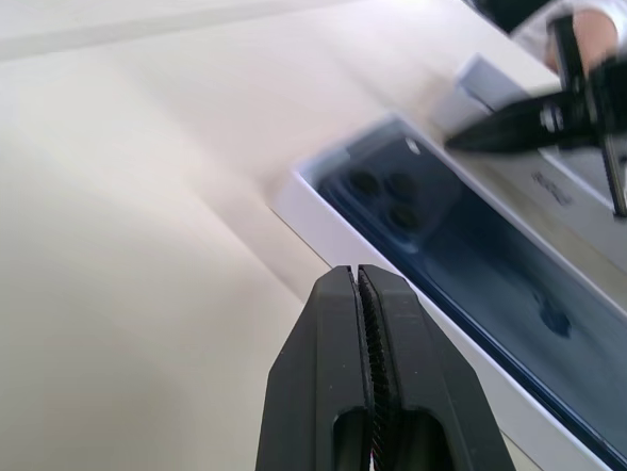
closest between the spot at pixel 408,101 and the spot at pixel 393,204: The spot at pixel 393,204.
depth to the spot at pixel 509,373: 136 mm.
the spot at pixel 559,109 or the spot at pixel 337,194 in front: The spot at pixel 337,194.
the spot at pixel 285,187 distance to camera: 154 mm.
